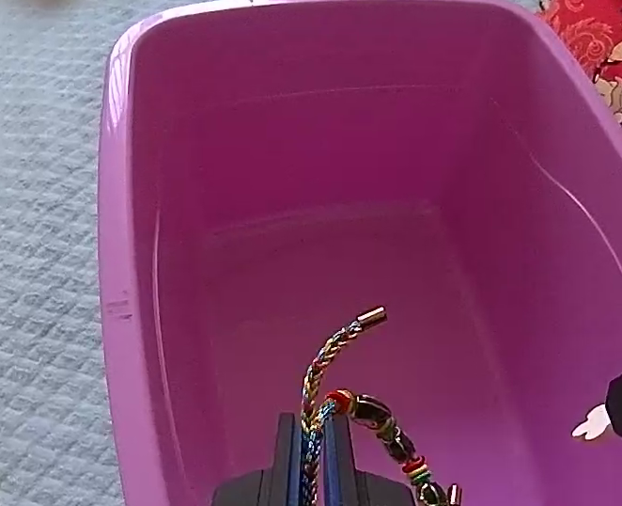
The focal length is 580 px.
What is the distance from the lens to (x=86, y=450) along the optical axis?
0.340 metres

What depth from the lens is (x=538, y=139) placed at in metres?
0.325

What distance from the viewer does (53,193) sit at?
0.429 metres

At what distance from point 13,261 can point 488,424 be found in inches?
14.50

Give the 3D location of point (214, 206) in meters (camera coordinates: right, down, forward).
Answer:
(-0.068, -0.033, 0.403)

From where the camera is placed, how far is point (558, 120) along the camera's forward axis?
0.993 feet

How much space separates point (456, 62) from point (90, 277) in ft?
0.957

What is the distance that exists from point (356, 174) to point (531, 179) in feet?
0.421

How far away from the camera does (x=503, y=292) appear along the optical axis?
0.389 meters

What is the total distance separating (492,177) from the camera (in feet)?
1.245

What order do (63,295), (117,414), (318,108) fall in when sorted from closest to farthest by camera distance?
(117,414) → (318,108) → (63,295)

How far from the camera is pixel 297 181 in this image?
0.406 metres

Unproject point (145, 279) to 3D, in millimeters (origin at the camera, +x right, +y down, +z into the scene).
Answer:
(-65, 10, 221)

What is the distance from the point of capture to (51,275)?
1.304ft

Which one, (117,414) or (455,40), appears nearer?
(117,414)

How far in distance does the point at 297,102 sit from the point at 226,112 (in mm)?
43

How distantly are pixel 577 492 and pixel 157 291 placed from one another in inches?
10.88

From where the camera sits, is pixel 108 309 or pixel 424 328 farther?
pixel 424 328

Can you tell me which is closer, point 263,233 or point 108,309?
point 108,309

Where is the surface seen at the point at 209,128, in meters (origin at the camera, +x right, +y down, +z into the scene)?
(-0.062, -0.076, 0.341)

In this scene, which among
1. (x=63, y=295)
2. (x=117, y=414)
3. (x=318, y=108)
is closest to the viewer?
(x=117, y=414)

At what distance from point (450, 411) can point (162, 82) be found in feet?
0.908

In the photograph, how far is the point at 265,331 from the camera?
391 millimetres
